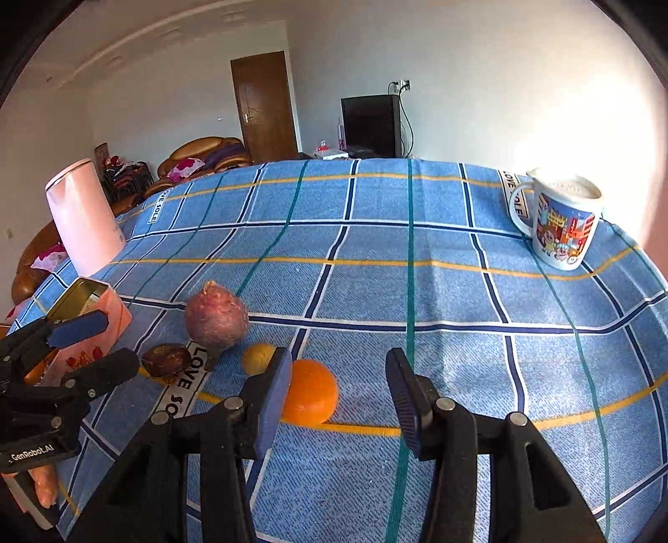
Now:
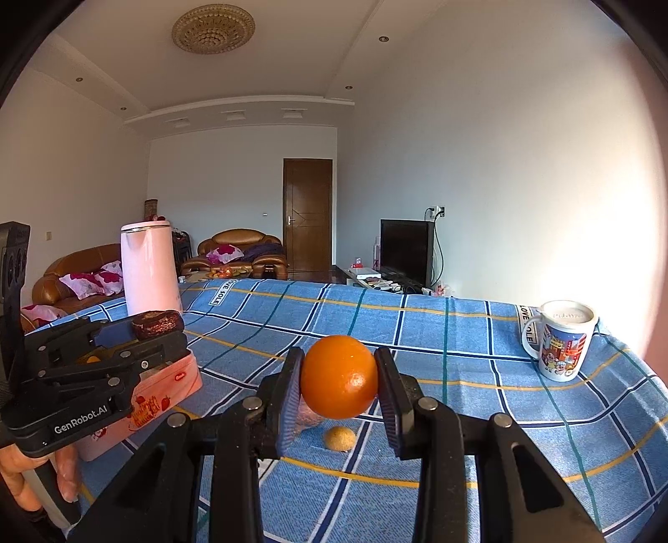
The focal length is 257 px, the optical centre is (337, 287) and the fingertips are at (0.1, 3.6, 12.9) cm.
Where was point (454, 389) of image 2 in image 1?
[423, 272]
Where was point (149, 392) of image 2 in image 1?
[76, 351]
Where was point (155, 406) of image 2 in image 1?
[85, 359]
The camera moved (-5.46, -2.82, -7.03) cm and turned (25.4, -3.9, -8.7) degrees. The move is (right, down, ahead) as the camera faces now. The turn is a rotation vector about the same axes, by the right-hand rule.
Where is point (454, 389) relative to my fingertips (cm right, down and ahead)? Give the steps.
In image 1: (423, 272)
Lens distortion: too large to triangulate
Depth by eye ≈ 26.9 cm
Right of the camera ≈ 14.1 cm
Down from the camera ≈ 12.2 cm
Offset = (right, down, depth) - fingertips = (14.1, 12.2, 26.9) - (0.1, 3.6, 12.9) = (14.0, 8.6, 14.0) cm
Would closing now pinch that exact spot? no
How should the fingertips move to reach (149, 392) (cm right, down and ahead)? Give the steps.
In image 1: (76, 351)
Lens distortion: too large to triangulate
Depth by eye ≈ 19.8 cm
Right of the camera ≈ -19.6 cm
Down from the camera ≈ 10.9 cm
Offset = (right, down, depth) - fingertips = (-19.6, 10.9, 19.8) - (0.1, 3.6, 12.9) = (-19.7, 7.3, 6.9) cm
Would closing now pinch that exact spot? no
